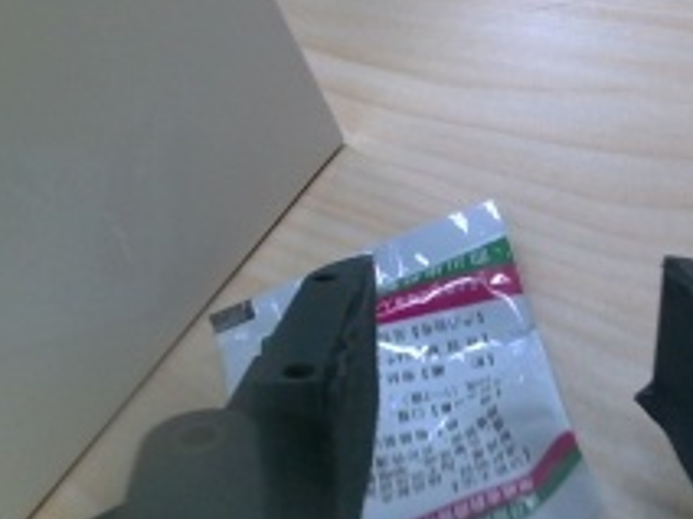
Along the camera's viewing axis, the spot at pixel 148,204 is 0.16 metres out.
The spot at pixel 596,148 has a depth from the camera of 0.17 metres.
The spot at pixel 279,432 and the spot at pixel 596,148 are 0.12 metres apart.
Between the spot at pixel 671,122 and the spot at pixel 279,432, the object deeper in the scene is the spot at pixel 671,122.
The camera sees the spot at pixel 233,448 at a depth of 0.07 metres.
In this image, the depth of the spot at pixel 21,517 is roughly 0.16 metres.
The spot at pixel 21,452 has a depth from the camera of 0.15 metres.
